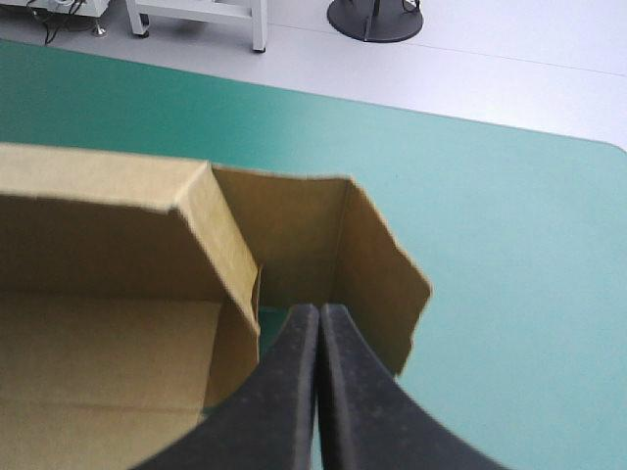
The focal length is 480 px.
Compared with the jaws, the box located at x=120, y=377 is off to the left.
To bring the jaws onto the box located at x=120, y=377 vertically in the wrist view, the gripper should travel 0.204 m down.
In the gripper's forward direction, the gap from the tips to the box located at x=120, y=377 measures 0.234 m.
